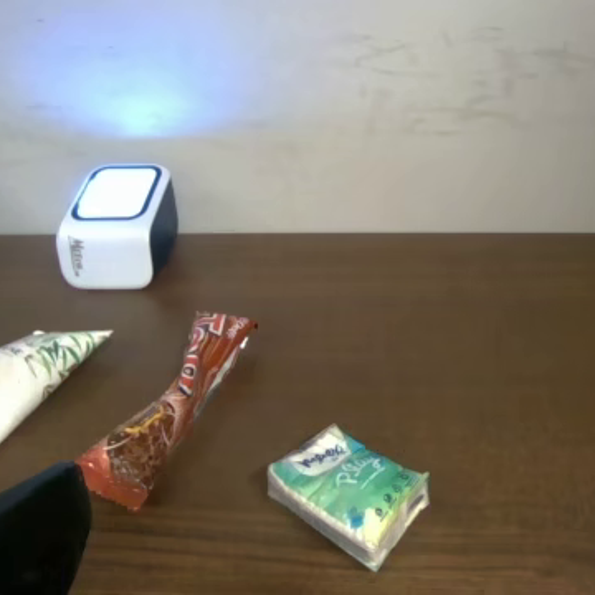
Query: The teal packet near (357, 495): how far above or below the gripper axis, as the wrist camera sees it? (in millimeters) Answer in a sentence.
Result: In the gripper's frame, the teal packet near (357, 495) sits relative to its pointing line, up or down, at 132 millimetres down.
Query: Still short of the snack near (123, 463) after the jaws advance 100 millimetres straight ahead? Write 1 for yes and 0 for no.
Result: 1
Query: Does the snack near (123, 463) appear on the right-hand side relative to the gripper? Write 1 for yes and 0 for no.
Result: 0
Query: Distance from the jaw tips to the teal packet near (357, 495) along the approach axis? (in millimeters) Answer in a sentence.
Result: To be level with the teal packet near (357, 495), the gripper must still advance 132 millimetres.
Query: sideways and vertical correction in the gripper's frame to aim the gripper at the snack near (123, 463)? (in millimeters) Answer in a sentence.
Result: Aligning the claw with the snack near (123, 463) in the gripper's frame takes 129 millimetres to the left and 143 millimetres down.
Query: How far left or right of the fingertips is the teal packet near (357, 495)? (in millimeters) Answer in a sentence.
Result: Taken left-right from the claw, the teal packet near (357, 495) is located 5 millimetres to the right.
